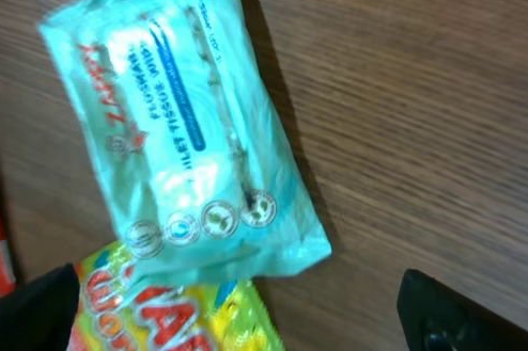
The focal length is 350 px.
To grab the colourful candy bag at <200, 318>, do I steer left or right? left
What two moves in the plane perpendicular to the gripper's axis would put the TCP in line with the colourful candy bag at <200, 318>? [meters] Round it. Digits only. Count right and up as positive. [-0.02, -0.06]
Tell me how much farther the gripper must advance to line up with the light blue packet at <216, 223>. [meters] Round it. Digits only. 0.04
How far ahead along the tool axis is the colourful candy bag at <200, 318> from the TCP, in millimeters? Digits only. 38
